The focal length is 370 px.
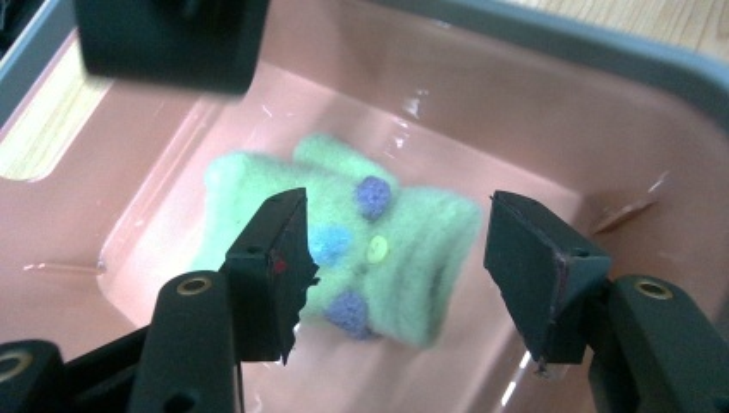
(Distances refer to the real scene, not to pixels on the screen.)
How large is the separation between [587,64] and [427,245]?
0.08m

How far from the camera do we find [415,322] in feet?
0.45

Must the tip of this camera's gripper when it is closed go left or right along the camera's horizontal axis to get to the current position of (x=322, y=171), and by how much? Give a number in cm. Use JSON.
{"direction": "left", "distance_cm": 2.7}

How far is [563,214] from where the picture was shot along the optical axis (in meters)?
0.17

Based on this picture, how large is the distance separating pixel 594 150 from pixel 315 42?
5.20 inches

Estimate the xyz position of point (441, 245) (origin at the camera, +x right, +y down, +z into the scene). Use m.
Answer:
(0.028, 0.014, 0.139)

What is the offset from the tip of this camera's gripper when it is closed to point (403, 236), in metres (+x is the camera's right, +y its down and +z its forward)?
(0.005, 0.004, 0.031)

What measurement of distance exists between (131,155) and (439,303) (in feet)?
0.66

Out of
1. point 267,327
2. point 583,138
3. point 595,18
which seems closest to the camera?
point 267,327

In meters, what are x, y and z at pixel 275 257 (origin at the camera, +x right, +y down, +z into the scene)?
(-0.018, 0.010, 0.076)

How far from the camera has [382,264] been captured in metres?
0.14

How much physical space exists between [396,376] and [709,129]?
0.467 feet

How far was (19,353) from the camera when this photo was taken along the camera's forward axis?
0.05 m

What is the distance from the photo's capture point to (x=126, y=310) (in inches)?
8.45

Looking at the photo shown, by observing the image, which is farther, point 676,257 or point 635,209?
point 635,209

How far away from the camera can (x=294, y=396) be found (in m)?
0.18

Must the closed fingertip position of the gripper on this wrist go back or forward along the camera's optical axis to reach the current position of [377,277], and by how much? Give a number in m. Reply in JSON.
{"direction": "forward", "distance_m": 0.031}

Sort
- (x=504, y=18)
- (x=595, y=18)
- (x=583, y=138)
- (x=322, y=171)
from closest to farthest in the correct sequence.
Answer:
1. (x=504, y=18)
2. (x=583, y=138)
3. (x=322, y=171)
4. (x=595, y=18)

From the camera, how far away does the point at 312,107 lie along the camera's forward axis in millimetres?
220

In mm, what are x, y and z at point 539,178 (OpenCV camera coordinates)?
(81, -13, 174)

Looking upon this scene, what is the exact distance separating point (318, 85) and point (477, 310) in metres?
0.15

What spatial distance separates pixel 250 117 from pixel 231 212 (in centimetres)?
10.0

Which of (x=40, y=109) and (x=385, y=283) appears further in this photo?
(x=40, y=109)

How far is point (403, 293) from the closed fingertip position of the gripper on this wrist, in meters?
0.04

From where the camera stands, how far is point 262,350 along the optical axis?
76mm

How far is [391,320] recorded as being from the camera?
0.14 meters
